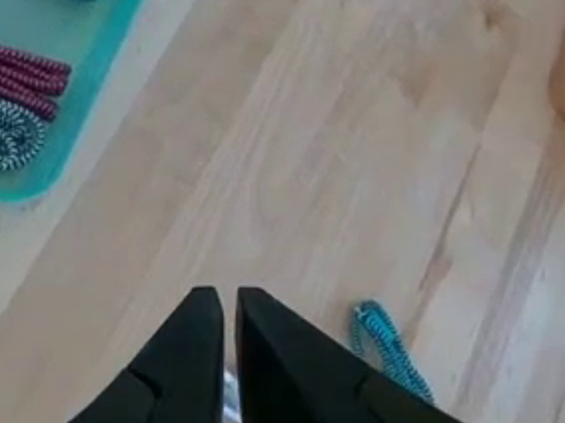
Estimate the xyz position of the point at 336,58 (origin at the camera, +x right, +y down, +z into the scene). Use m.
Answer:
(0.029, -0.086, 0.371)

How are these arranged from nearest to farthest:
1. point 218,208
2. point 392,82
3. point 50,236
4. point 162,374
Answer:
point 162,374 < point 50,236 < point 218,208 < point 392,82

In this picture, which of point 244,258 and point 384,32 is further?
point 384,32

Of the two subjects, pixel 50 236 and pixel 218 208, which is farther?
pixel 218 208

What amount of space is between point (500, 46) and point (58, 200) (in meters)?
0.300

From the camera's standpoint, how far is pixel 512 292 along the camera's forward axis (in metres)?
0.414

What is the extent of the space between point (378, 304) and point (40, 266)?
182 mm

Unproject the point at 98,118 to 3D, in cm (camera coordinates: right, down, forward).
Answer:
(-8.7, -4.4, 29.6)

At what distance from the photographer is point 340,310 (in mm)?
351

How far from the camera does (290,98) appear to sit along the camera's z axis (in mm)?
352

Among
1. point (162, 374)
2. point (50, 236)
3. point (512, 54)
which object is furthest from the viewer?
point (512, 54)

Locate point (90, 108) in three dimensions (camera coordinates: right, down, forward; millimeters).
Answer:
(-90, -48, 292)

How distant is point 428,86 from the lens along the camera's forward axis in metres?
0.402

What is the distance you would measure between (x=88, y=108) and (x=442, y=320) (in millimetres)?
228

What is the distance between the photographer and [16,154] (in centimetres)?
26.7

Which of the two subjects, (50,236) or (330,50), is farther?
(330,50)

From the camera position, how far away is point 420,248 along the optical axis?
1.258 ft

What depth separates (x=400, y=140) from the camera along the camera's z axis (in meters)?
0.386

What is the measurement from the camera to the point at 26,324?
0.268 meters

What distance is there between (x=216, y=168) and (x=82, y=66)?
8.3 cm

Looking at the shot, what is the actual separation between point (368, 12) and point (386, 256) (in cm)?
14.1

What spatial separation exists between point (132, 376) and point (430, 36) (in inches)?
14.70

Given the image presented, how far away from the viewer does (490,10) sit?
1.435 ft
